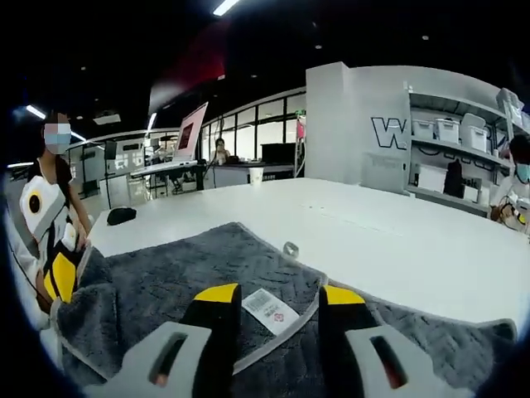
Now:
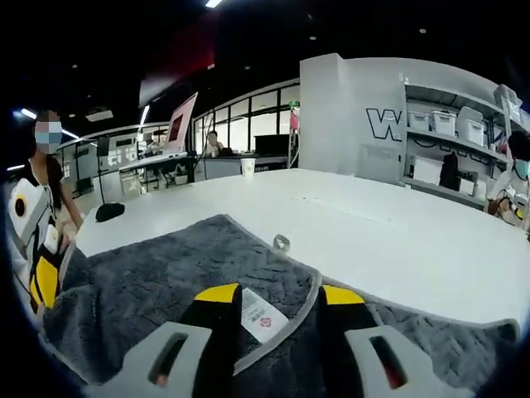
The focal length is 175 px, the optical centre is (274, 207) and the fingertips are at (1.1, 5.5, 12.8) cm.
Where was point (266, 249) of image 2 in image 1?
[277, 254]
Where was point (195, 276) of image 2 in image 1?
[212, 278]
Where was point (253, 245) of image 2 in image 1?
[265, 251]
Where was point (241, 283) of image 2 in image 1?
[255, 284]
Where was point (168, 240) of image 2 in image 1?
[184, 245]
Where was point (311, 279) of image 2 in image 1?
[319, 280]
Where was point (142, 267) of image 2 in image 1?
[160, 270]
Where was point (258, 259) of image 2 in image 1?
[270, 264]
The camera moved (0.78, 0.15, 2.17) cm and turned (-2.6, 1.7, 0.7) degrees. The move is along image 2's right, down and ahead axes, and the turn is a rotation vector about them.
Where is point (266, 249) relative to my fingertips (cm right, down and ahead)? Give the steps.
Same point in image 1: (277, 254)
Lens distortion: small
Without the rotation = (277, 254) rotated by (2.6, -1.7, -0.7) degrees = (272, 246)
Disparity in x = 272 - 266 = 6 px, too small to triangulate
Estimated depth ≈ 21.9 cm
Right of the camera = (x - centre x) · depth / focal length = (266 - 274) · 21.9 / 175 = -1.0 cm
Down from the camera = (y - centre y) · depth / focal length = (249 - 207) · 21.9 / 175 = 5.3 cm
From the fingertips = (right, down, depth) - fingertips = (-1.0, 5.3, 21.9) - (1.1, 5.5, 12.8) = (-2.1, -0.2, 9.1) cm
Is that point where the fingertips would close? no
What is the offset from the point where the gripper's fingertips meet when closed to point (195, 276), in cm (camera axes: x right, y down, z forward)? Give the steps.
Same point in image 1: (212, 278)
Lens distortion: too large to triangulate
Estimated depth ≈ 16.1 cm
Right of the camera ≈ -8.4 cm
Down from the camera ≈ 7.3 cm
From the fingertips = (right, down, depth) - fingertips = (-8.4, 7.3, 16.1) - (1.1, 5.5, 12.8) = (-9.5, 1.8, 3.3) cm
Is that point where the fingertips would close? no
